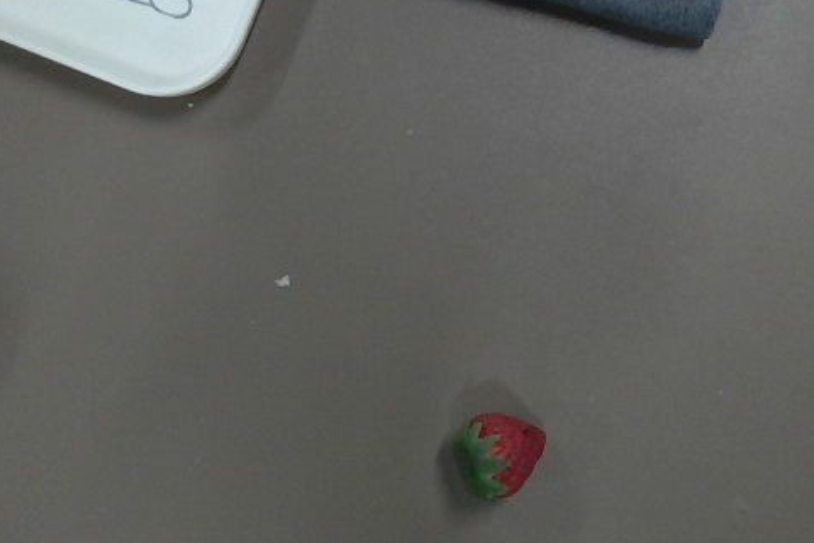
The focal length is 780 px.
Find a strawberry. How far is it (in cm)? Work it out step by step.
Location: (497, 448)
Edge pixels: (475, 494), (512, 418)
Span in pixels = sqrt((512 - 475)**2 + (494 - 418)**2) = 85 px
Actual span ~ 3.1 cm
Depth = focal length * actual span / span in pixels = 780 * 3.1 / 85 = 28.4 cm
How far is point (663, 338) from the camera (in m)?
0.316
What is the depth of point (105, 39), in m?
0.325
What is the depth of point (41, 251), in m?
0.322
